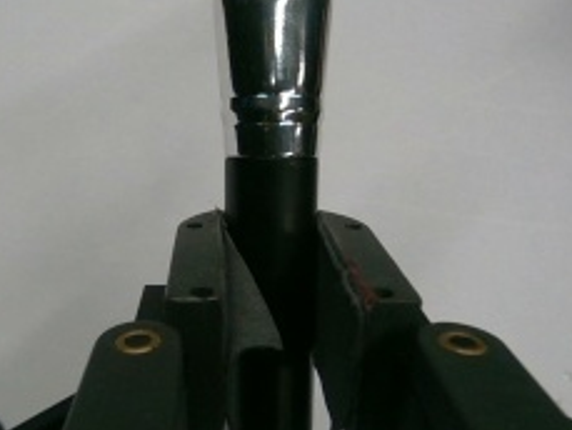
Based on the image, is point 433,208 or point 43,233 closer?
point 43,233

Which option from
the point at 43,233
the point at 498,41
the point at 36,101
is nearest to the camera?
the point at 43,233

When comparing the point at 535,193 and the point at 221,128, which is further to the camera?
the point at 535,193

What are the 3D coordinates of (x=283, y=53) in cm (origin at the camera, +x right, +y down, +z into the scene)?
(-0.1, -2.3, 8.0)

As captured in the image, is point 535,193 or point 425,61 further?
point 425,61

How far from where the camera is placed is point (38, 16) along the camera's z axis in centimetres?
23.1

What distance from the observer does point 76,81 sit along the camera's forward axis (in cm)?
22.0

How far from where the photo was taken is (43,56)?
0.727 feet

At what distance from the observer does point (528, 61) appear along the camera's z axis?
28.9 centimetres

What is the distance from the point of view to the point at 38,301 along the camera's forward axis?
0.175m

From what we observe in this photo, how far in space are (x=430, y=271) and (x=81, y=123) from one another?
0.492ft

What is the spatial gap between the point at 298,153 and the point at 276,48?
0.015 metres

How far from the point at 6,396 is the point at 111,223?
0.225ft

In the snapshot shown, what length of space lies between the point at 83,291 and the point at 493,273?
0.157 metres

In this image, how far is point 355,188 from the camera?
0.749 ft

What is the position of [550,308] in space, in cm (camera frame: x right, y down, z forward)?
(10.2, 3.7, 22.4)

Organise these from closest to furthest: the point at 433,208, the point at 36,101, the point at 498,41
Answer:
the point at 36,101 < the point at 433,208 < the point at 498,41

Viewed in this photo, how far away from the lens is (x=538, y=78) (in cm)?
28.4

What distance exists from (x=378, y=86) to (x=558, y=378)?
140 mm

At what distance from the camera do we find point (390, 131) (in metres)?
0.247

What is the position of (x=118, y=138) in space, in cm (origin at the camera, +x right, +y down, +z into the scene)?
(-6.7, -3.1, 21.2)

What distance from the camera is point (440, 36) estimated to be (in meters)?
0.283

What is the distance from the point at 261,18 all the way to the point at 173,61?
169mm
